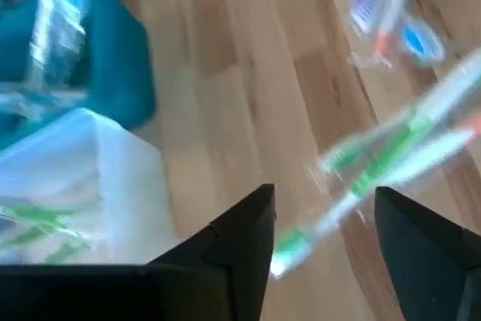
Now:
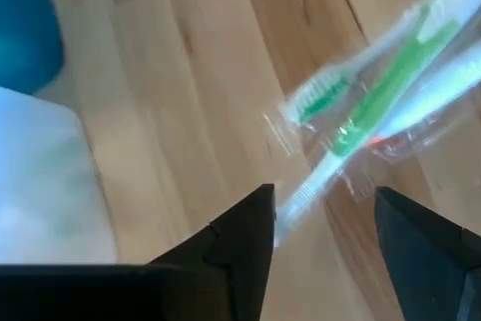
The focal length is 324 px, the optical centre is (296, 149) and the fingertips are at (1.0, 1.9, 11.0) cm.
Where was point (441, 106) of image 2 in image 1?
[423, 169]
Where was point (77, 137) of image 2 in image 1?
[158, 169]
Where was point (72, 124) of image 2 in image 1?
[158, 158]
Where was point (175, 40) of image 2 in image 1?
[243, 108]
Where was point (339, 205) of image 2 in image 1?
[353, 232]
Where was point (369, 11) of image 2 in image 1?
[380, 104]
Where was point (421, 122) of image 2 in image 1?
[411, 178]
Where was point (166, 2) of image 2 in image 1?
[240, 82]
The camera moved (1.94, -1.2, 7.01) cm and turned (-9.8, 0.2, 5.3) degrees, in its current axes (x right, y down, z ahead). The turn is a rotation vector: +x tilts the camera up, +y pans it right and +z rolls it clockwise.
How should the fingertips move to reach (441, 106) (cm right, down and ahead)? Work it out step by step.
Same point in image 1: (423, 169)
Lens distortion: small
With the camera's turn undone = (423, 169) rotated by (9.8, -0.2, -5.3) degrees = (421, 102)
Parallax in x = 421 − 441 = -20 px
Pixels from centre = 421 − 296 = 125 px
Depth = (focal length × move right − pixels from centre × move ahead) ÷ parallax = (324 × 1.94 − 125 × 7.01) ÷ (-20) = (628.56 − 876.25) ÷ (-20) = -247.69 ÷ (-20) = 12.4 cm
Right of the camera = (x − centre x) × depth ÷ focal length = (441 − 296) × 12.4 ÷ 324 = 5.5 cm
Down from the camera = (y − centre y) × depth ÷ focal length = (106 − 149) × 12.4 ÷ 324 = -1.6 cm
From the fingertips = (right, down, depth) − fingertips = (5.5, -1.6, 12.4) − (1.0, 1.9, 11.0) = (4.5, -3.5, 1.4) cm
Between the fingers? no
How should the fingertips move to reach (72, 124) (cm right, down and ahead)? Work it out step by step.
Same point in image 1: (158, 158)
Lens distortion: small
With the camera's turn undone = (158, 158) rotated by (9.8, -0.2, -5.3) degrees = (155, 115)
Parallax in x = 155 − 72 = 83 px
Pixels from centre = 155 − 296 = -141 px
Depth = (focal length × move right − pixels from centre × move ahead) ÷ parallax = (324 × 1.94 − (-141) × 7.01) ÷ 83 = (628.56 − (-988.41)) ÷ 83 = 1616.97 ÷ 83 = 19.5 cm
Right of the camera ≈ -13.7 cm
Down from the camera ≈ -1.5 cm
From the fingertips = (right, down, depth) − fingertips = (-13.7, -1.5, 19.5) − (1.0, 1.9, 11.0) = (-14.7, -3.4, 8.5) cm
Between the fingers? no
